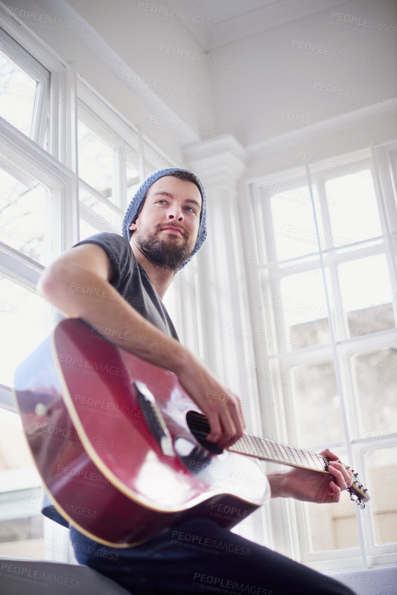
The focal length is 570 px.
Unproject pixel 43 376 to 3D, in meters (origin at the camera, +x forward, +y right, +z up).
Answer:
(1.12, -0.30, -0.16)

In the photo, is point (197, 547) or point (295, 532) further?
point (295, 532)

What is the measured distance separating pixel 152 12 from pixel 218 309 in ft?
5.29

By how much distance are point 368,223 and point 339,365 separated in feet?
2.49

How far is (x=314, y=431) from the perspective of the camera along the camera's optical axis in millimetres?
2732

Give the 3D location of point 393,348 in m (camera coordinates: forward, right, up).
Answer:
(2.67, 0.91, -0.24)

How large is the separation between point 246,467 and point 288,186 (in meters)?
2.10

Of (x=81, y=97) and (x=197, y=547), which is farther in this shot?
(x=81, y=97)

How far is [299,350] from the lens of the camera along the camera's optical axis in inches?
112

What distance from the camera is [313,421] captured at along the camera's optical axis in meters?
2.75

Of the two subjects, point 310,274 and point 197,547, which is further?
point 310,274

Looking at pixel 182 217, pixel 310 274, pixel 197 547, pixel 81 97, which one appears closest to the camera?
pixel 197 547

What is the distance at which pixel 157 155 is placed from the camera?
2.95 m

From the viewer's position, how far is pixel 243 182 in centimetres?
326

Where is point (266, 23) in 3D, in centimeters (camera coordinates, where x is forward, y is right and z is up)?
(337, 40, 162)

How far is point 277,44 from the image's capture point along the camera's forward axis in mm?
3340

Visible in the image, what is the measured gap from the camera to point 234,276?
299 cm

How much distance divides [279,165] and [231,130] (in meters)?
0.38

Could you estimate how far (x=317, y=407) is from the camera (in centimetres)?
276

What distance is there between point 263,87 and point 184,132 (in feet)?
1.89

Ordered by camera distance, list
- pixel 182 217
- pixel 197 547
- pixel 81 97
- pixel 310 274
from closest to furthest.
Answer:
pixel 197 547, pixel 182 217, pixel 81 97, pixel 310 274

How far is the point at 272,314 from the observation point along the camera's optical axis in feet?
9.89

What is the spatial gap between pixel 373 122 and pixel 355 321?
1078mm
